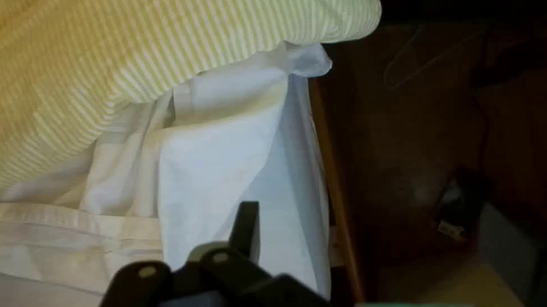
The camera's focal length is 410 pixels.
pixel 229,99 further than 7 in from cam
Yes.
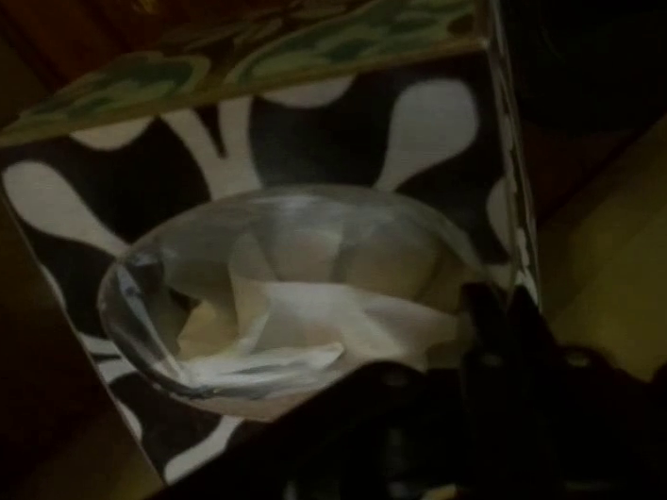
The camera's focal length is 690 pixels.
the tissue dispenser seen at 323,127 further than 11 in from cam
No.
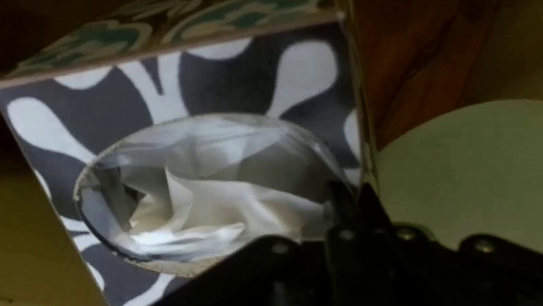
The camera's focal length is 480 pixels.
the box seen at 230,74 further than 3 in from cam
Yes.
